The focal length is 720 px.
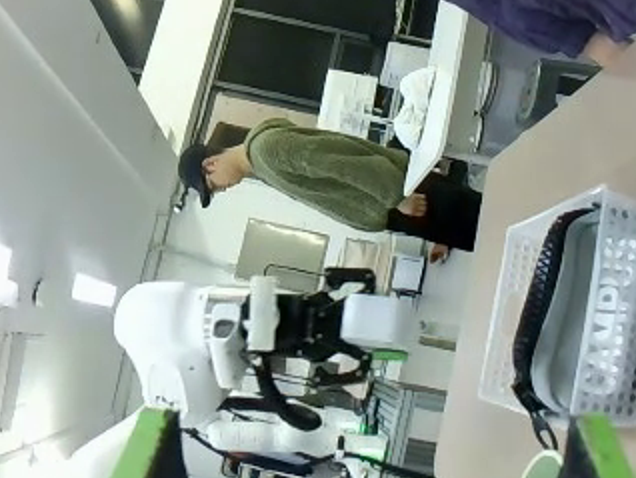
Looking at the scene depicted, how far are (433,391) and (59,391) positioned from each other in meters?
2.538

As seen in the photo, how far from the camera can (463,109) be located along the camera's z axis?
2045mm

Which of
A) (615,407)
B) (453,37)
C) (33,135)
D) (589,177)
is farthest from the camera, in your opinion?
(33,135)

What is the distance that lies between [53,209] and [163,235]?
5.192 feet

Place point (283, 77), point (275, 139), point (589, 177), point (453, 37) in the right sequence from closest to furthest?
point (589, 177), point (453, 37), point (275, 139), point (283, 77)

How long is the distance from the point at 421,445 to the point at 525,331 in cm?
226.6

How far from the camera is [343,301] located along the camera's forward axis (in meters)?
0.796

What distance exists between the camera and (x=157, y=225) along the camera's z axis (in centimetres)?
542.5

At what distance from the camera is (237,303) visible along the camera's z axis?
783 millimetres

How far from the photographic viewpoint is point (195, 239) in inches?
207.99

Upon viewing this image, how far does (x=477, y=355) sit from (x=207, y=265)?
4.255 m

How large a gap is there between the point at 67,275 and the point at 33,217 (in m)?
0.667

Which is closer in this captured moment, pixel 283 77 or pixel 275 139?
pixel 275 139

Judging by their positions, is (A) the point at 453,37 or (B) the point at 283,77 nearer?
(A) the point at 453,37

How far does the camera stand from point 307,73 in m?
5.752

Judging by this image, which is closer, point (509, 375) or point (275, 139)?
point (509, 375)

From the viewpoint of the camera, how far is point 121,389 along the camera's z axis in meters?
5.236

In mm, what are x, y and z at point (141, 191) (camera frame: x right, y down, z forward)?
(-1329, -353, 5308)

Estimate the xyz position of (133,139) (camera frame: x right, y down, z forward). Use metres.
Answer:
(-1.294, -0.691, 4.904)

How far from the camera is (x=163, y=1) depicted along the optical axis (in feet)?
16.469

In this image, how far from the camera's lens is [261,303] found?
29.05 inches

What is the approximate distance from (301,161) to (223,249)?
2802 mm

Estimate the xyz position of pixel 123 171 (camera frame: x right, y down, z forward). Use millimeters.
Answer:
(-1343, -460, 4837)
